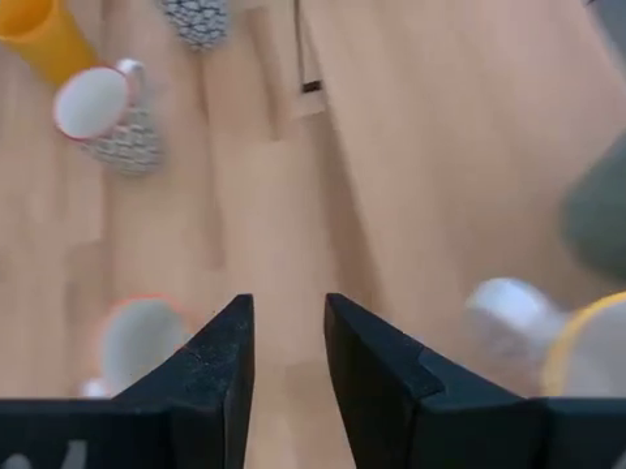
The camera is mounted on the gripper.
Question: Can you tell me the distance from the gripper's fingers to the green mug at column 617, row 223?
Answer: 0.21 m.

